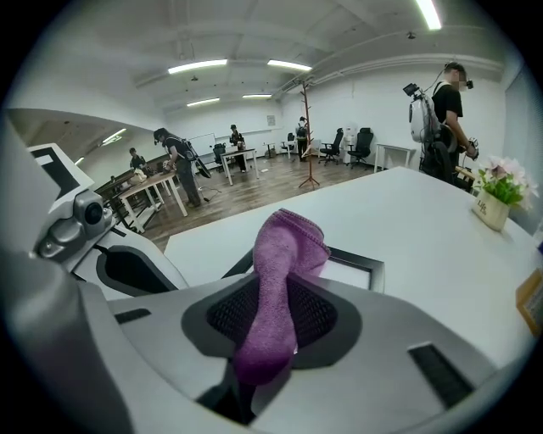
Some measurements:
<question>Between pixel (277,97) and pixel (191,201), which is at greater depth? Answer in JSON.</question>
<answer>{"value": "pixel (277,97)"}</answer>
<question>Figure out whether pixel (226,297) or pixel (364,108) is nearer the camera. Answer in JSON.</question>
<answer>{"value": "pixel (226,297)"}</answer>
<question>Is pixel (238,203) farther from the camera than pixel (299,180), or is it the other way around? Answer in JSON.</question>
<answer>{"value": "pixel (299,180)"}</answer>
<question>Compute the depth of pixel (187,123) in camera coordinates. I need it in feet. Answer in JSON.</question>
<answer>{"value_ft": 14.2}</answer>
